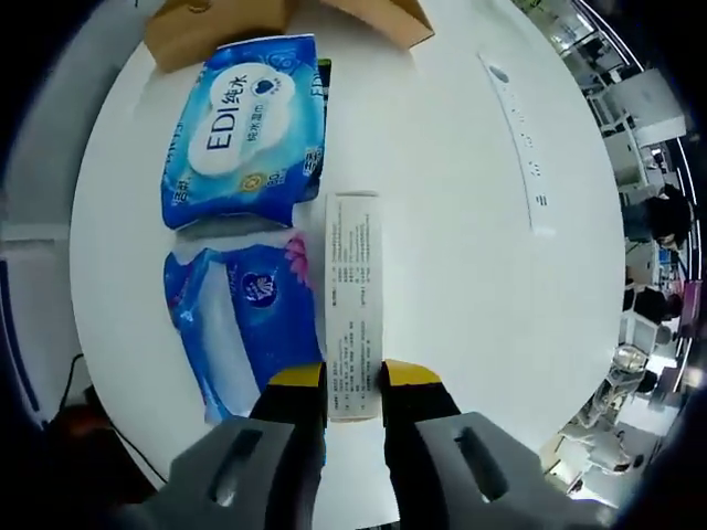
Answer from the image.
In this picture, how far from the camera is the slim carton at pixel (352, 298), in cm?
~10.6 centimetres

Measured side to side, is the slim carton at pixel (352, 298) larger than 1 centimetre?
Yes

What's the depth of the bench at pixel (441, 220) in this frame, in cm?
~18.7 centimetres

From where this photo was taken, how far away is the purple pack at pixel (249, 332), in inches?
~4.0 inches

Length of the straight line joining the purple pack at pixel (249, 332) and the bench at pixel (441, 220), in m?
~0.167 metres

